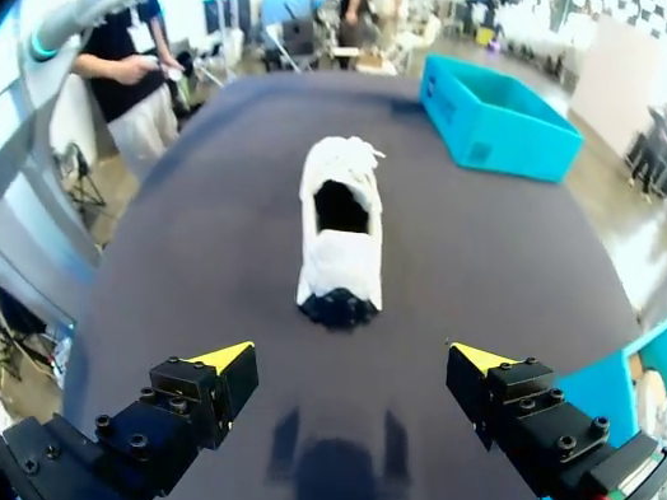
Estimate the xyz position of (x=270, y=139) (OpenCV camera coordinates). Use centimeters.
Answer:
(-13.3, -22.8, 51.2)

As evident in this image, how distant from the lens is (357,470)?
190 mm

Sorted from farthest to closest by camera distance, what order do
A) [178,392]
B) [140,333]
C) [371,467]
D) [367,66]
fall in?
[367,66]
[140,333]
[371,467]
[178,392]

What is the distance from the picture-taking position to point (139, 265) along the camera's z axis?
0.331 m

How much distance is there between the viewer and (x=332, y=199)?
30.3 cm

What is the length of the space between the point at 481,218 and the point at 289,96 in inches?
23.54

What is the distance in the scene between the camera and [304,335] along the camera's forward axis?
27.9 centimetres

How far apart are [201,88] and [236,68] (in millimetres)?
865

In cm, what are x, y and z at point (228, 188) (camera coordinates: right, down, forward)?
(-17.9, -10.2, 42.2)

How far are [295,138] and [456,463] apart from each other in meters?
0.587

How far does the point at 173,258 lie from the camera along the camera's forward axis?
0.339 meters

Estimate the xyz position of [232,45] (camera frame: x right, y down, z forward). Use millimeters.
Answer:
(-1536, -2948, 2841)

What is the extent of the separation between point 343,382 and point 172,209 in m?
0.381

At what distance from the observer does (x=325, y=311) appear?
266mm

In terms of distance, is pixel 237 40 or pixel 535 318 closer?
pixel 535 318

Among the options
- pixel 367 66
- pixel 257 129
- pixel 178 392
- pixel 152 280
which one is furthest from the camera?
pixel 367 66

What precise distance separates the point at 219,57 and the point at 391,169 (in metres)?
3.722

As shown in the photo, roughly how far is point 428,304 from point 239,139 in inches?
19.29

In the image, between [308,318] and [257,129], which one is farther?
[257,129]

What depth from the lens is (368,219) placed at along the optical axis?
0.282 m

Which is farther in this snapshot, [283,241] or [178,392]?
[283,241]

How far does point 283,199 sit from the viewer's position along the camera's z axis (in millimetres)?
403

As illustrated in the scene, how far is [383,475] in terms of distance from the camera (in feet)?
0.608
